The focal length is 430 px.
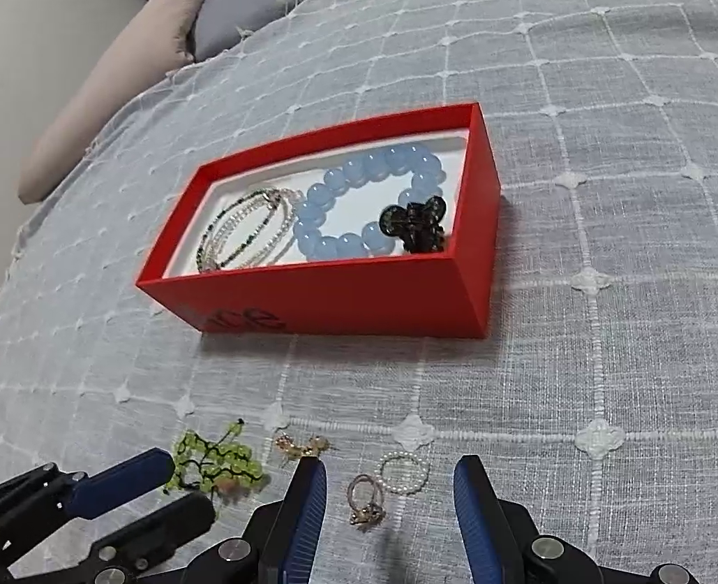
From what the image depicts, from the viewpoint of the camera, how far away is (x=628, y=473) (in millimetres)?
117

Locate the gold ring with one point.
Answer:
(365, 502)

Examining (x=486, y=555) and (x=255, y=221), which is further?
(x=255, y=221)

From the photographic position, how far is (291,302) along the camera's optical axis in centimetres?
19.1

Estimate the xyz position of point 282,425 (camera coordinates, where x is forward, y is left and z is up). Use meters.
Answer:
(0.195, 0.037, -0.062)

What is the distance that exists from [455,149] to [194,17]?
90.0cm

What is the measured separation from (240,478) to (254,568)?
0.409 feet

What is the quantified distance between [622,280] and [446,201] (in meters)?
0.082

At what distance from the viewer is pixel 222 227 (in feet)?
0.790

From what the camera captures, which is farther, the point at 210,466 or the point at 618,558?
the point at 210,466

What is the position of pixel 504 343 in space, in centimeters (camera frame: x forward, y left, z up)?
(16.8, -5.9, -2.0)

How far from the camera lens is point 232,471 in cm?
18.6

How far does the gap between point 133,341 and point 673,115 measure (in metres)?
0.400

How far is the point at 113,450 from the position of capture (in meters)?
0.242

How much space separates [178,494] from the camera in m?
0.199

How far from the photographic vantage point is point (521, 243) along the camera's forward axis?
194 mm

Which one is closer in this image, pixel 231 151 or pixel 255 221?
pixel 255 221

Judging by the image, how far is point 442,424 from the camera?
16.0 centimetres
